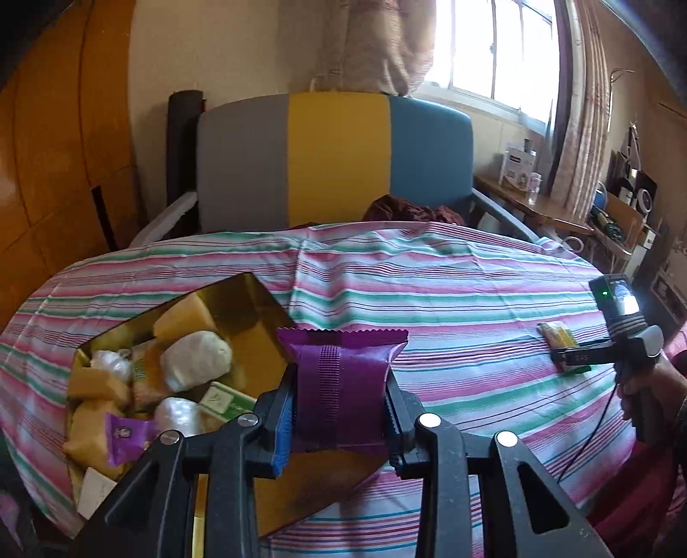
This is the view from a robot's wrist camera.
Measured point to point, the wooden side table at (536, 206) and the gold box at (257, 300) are 1204 millimetres apart.
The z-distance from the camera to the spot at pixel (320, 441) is 90 millimetres.
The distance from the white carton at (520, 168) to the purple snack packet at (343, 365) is 1400 millimetres.
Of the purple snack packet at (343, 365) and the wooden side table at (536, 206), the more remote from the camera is the wooden side table.
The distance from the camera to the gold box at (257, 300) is 342 millimetres.
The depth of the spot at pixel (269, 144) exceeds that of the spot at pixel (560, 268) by 327 millimetres.
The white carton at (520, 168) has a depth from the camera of 944 millimetres.
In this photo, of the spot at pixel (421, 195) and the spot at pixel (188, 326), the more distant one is the spot at pixel (421, 195).
